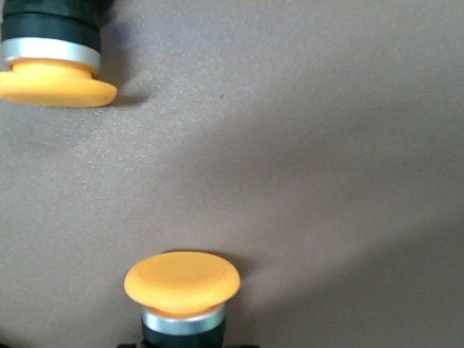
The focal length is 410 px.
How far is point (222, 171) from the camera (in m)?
0.15
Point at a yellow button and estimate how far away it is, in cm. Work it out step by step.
Pixel: (178, 284)
Opposite edges: (124, 285), (239, 285)
Apparent span = 239 - 124 = 115 px
Physical span ≈ 3.9 cm
Distance = focal length · physical span / apparent span = 410 · 3.9 / 115 = 13.9 cm
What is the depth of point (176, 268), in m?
0.15
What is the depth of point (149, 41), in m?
0.14
